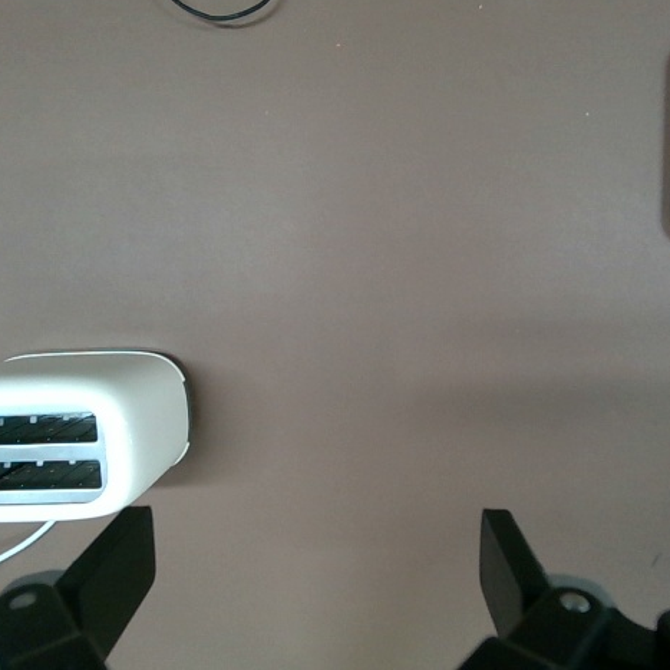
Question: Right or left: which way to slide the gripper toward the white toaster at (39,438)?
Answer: left

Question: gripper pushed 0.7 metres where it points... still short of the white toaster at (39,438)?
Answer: Nope

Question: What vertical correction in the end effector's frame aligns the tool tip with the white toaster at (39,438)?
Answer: 0.062 metres down

